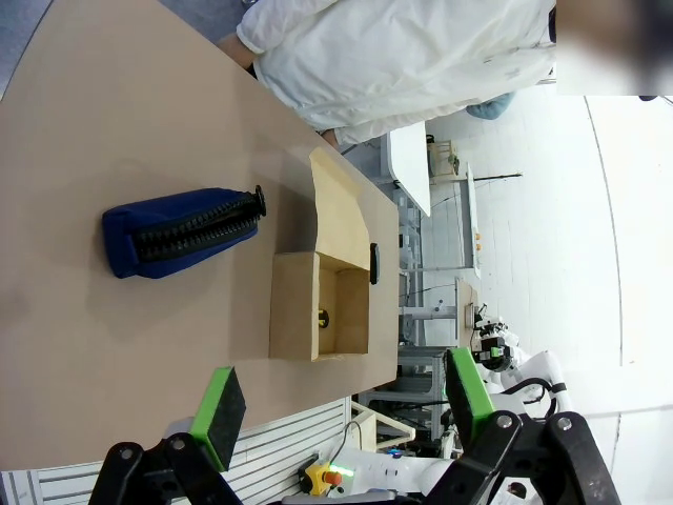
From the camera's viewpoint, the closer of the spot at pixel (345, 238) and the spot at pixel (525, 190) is the spot at pixel (345, 238).
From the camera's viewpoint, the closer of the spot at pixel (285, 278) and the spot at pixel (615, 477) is the spot at pixel (285, 278).
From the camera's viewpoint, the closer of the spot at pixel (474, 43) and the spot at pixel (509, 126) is the spot at pixel (474, 43).
